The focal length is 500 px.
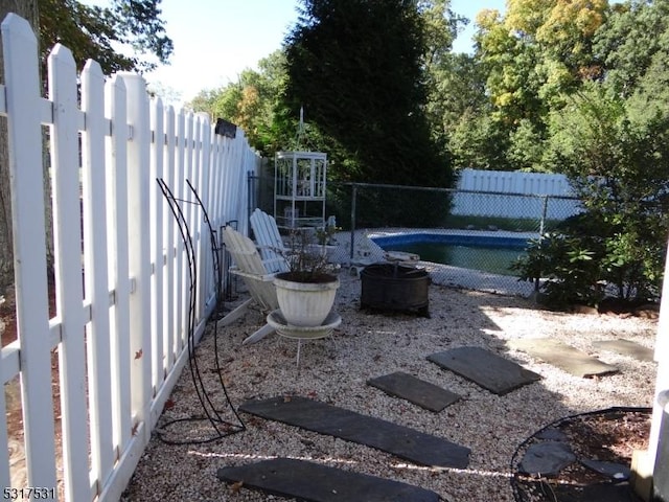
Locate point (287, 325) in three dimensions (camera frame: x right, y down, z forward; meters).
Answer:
(-0.33, 0.54, 3.62)

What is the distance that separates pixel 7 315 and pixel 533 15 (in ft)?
86.5

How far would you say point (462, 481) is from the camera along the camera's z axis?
2314 mm

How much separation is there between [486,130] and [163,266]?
69.3 feet

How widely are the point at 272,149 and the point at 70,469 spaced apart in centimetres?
1179

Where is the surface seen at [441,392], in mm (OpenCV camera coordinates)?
(692, 915, 3254)

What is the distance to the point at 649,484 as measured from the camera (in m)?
2.16

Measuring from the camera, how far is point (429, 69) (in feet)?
82.1

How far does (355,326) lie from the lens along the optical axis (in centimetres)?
464

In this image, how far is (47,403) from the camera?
1400 millimetres

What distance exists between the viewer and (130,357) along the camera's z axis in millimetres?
2277

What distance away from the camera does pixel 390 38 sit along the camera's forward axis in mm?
12211

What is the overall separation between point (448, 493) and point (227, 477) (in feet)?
3.21

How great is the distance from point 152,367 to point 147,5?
10305mm

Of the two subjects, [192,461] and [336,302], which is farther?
[336,302]

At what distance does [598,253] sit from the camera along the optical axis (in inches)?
216

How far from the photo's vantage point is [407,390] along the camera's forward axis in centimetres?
325

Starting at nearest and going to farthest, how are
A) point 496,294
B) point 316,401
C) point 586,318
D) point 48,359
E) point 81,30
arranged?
point 48,359 < point 316,401 < point 586,318 < point 496,294 < point 81,30

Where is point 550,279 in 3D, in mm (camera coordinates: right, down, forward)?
(2482, 331, 5793)

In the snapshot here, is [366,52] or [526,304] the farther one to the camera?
[366,52]

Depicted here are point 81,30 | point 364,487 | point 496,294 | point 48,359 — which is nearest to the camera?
point 48,359

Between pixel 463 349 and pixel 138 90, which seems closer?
pixel 138 90

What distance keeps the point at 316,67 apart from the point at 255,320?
9.23 meters
